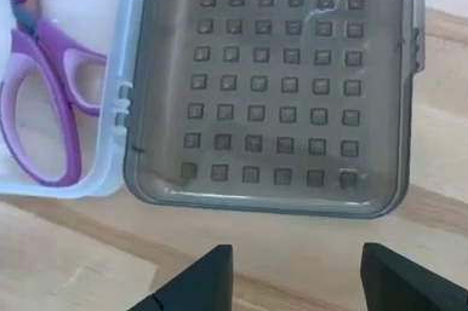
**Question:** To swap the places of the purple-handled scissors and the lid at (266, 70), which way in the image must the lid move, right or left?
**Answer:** left

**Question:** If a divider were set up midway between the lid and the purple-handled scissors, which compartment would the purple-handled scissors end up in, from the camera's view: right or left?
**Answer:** left

